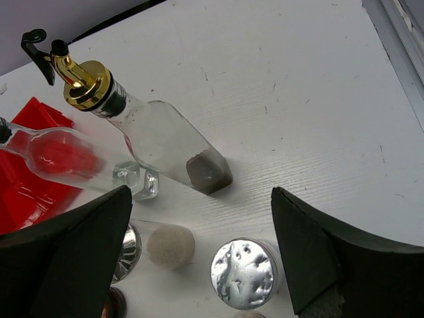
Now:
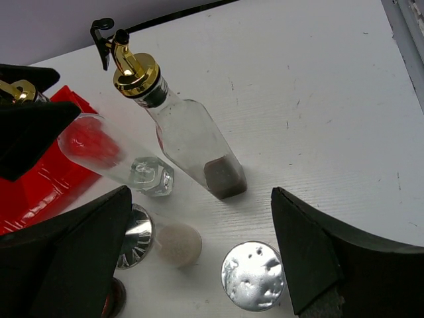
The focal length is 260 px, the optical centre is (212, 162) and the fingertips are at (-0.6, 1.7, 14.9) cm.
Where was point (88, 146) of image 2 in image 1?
[59, 162]
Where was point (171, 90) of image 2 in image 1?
[130, 95]
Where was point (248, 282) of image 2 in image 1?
[239, 281]
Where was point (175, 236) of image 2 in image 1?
[165, 238]
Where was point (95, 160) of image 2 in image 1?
[70, 175]
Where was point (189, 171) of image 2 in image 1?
[168, 173]
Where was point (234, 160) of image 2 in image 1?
[214, 154]
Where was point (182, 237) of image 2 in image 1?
[173, 238]
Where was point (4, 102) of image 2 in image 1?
out of view
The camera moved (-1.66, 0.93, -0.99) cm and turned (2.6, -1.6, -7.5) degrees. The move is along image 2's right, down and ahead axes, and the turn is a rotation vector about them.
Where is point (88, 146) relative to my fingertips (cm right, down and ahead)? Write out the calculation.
Same point in image 1: (59, 162)
Lens distortion: small
Corrected for the turn = (59, 162) rotated by (-2.6, 1.6, 7.5) degrees = (69, 154)
Parallax in x = 69 - 88 = -19 px
Pixels from centre = 69 - 212 = -143 px
Depth = (focal length * move right - pixels from centre * move ahead) / parallax = (260 * (-1.66) - (-143) * (-0.99)) / (-19) = (-431.6 - 141.57) / (-19) = -573.17 / (-19) = 30.2 cm
Right of the camera ≈ -14.5 cm
Down from the camera ≈ -2.0 cm
From the fingertips = (right, down, depth) - fingertips = (-14.5, -2.0, 30.2) - (-0.6, 1.7, 14.9) = (-13.9, -3.7, 15.3) cm
Between the fingers? no
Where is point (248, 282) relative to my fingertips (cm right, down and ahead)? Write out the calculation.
Same point in image 1: (239, 281)
Lens distortion: small
Corrected for the turn = (239, 281) rotated by (-2.6, 1.6, 7.5) degrees = (230, 299)
Parallax in x = 230 - 248 = -18 px
Pixels from centre = 230 - 212 = 18 px
Depth = (focal length * move right - pixels from centre * move ahead) / parallax = (260 * (-1.66) - 18 * (-0.99)) / (-18) = (-431.6 - (-17.82)) / (-18) = -413.78 / (-18) = 23.0 cm
Right of the camera = (x - centre x) * depth / focal length = (248 - 212) * 23.0 / 260 = 3.2 cm
Down from the camera = (y - centre y) * depth / focal length = (282 - 162) * 23.0 / 260 = 10.6 cm
From the fingertips = (right, down, depth) - fingertips = (3.2, 10.6, 23.0) - (-0.6, 1.7, 14.9) = (3.8, 8.9, 8.1) cm
Between the fingers? no
